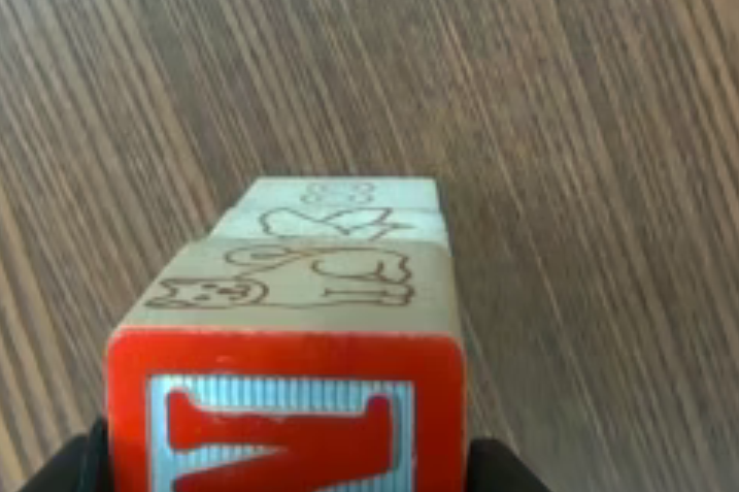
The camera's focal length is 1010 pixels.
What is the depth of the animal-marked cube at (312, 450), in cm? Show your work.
Physical size ≈ 3.0 cm
Edges: (112, 450), (462, 450)
Size in the image = 462 - 112 = 350 px
Depth = focal length · physical size / size in the image = 1010 · 3.0 / 350 = 8.7 cm
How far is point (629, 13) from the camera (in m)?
0.165
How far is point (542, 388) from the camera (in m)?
0.175
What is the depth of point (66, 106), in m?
0.178
